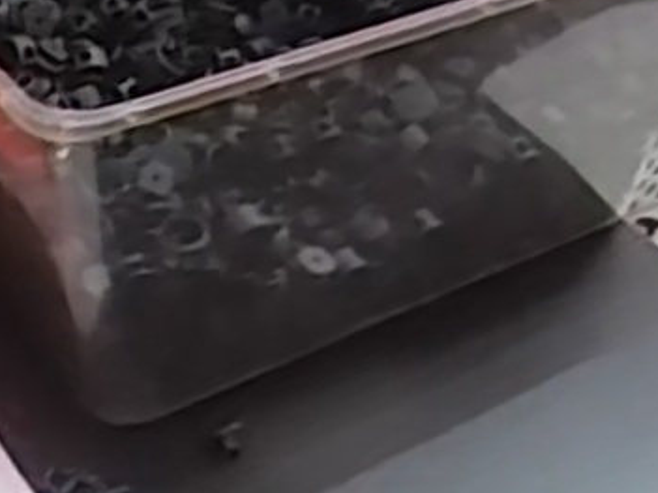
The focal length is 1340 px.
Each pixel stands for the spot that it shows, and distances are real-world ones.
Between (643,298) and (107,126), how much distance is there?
27.4 cm

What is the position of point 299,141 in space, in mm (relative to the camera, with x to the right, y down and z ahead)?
(-12, -41, 530)

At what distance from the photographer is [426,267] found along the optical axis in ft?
1.672

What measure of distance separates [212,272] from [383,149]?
0.355ft

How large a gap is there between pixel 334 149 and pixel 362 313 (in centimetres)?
6.6

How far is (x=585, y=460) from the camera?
0.478 meters

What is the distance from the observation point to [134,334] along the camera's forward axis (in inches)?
17.11

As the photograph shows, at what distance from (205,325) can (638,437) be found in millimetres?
162

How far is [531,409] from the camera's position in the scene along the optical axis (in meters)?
0.499

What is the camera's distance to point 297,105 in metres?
0.549

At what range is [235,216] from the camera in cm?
43.2

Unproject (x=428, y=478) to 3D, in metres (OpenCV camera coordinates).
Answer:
(0.034, 0.079, 0.457)

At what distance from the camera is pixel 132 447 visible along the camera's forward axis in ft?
1.533

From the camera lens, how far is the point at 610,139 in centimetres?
55.6

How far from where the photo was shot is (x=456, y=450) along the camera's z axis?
1.560 feet

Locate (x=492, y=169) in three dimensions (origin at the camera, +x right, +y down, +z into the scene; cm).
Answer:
(5.9, -2.8, 49.3)
